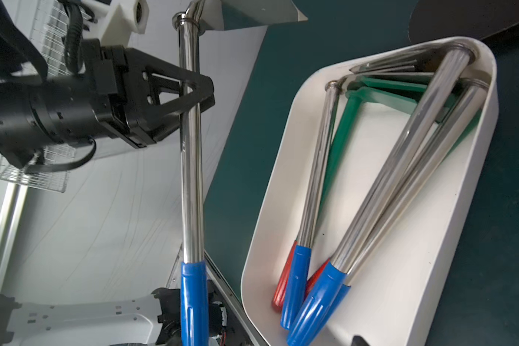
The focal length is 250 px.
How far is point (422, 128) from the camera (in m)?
0.245
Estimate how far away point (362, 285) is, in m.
0.333
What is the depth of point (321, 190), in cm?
36.8
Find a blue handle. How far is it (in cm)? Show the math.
Pixel: (195, 304)
Opposite edges: (180, 320), (208, 319)
Size in the image = √((208 - 180)² + (320 - 319)²) = 28 px
Physical size ≈ 2.6 cm
Depth = focal length · physical size / size in the image = 250 · 2.6 / 28 = 23.2 cm
